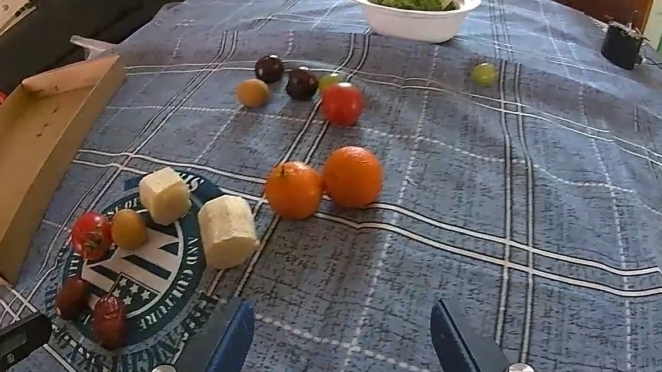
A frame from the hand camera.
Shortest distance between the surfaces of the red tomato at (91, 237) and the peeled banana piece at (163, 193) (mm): 26
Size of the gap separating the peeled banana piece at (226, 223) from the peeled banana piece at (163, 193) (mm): 34
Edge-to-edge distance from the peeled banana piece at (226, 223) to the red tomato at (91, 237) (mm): 73
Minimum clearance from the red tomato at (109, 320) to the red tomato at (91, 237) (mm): 39
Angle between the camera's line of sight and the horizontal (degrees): 47
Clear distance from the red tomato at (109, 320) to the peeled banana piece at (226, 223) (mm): 58
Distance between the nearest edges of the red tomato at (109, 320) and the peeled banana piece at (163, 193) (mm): 57
